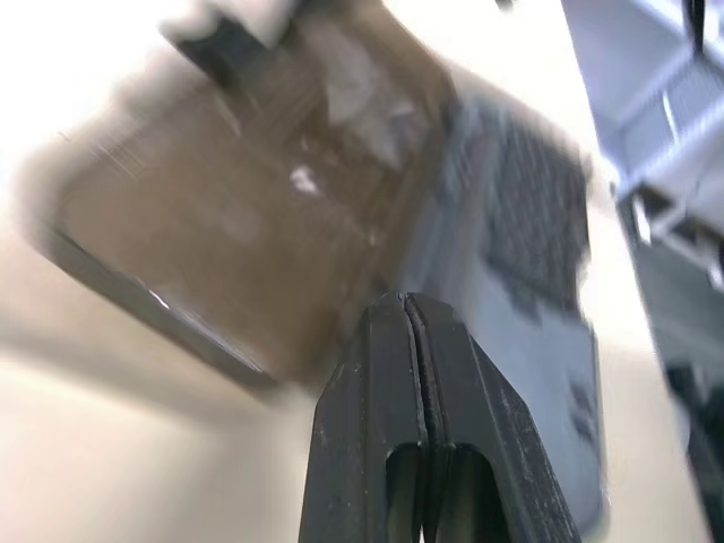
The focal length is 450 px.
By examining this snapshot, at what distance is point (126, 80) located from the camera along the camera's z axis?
5.93 inches

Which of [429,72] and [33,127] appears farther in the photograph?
[429,72]

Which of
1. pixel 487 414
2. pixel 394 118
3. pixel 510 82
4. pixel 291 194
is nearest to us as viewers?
pixel 487 414

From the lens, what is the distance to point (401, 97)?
20.1cm

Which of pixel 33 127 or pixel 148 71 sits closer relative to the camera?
pixel 33 127

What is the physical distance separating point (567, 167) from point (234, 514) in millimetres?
217

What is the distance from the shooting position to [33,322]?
0.10 m

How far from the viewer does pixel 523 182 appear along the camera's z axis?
0.656ft

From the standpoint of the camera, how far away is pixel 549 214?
196 mm

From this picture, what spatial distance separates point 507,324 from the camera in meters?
0.15

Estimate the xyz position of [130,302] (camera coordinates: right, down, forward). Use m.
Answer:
(-0.058, 0.007, 0.111)

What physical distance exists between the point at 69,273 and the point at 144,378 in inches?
1.28

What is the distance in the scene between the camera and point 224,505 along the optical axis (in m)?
0.10

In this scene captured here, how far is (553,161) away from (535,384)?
0.13 m

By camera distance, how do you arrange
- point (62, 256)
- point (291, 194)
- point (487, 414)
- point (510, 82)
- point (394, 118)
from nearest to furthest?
point (487, 414)
point (62, 256)
point (291, 194)
point (394, 118)
point (510, 82)

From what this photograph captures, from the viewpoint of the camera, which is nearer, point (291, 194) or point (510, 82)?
point (291, 194)

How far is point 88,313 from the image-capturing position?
10.7cm

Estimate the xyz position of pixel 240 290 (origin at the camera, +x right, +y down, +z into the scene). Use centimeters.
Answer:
(-3.2, 0.4, 11.8)

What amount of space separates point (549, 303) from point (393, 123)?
0.318 ft

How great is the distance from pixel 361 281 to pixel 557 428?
0.08 metres

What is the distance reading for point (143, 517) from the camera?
92mm

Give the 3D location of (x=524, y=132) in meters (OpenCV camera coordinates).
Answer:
(0.084, -0.073, 0.230)
